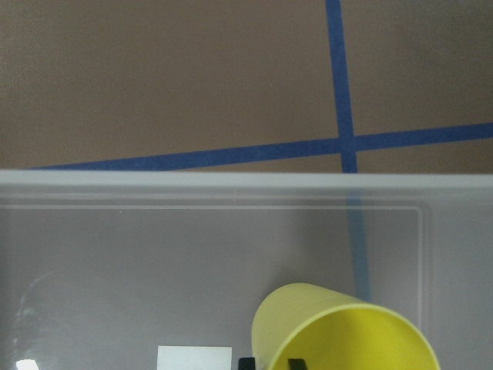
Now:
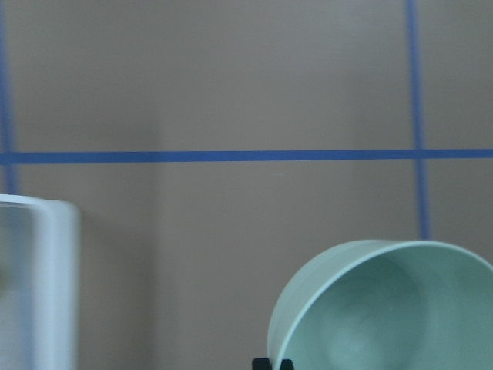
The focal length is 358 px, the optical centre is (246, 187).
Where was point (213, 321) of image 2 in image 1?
out of view
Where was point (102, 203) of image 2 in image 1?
out of view
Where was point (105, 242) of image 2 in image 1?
out of view
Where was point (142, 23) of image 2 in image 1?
out of view
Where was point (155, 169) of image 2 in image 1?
out of view
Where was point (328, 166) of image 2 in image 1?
out of view
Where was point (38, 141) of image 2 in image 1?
[427, 118]
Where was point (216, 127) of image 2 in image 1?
out of view
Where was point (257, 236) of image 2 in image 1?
out of view
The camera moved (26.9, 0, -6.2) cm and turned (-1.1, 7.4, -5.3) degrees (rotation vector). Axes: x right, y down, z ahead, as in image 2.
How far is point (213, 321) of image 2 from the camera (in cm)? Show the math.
Match in image 1: out of view, so can't triangulate
Estimated depth ≈ 34.1 cm
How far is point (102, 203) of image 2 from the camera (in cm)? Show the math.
Match in image 1: out of view, so can't triangulate
Estimated depth ≈ 31.9 cm
